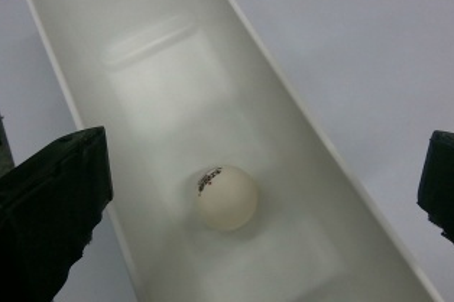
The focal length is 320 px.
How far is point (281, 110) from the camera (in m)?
0.169
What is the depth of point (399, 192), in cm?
21.3
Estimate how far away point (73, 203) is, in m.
0.071
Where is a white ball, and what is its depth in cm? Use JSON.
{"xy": [227, 197], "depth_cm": 18.4}
